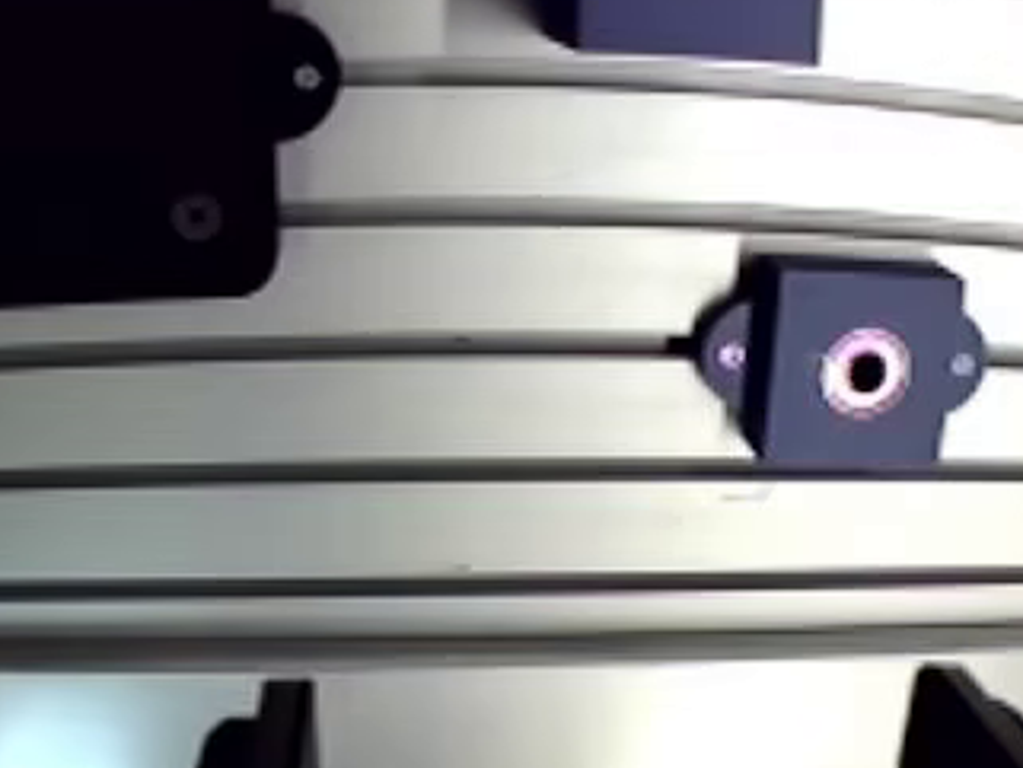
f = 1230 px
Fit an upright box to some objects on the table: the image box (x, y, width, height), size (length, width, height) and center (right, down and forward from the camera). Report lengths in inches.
1. dark blue block: [698, 258, 290, 210], [4.5, 3.0, 1.0], [5.0, -0.5, 17.8] in

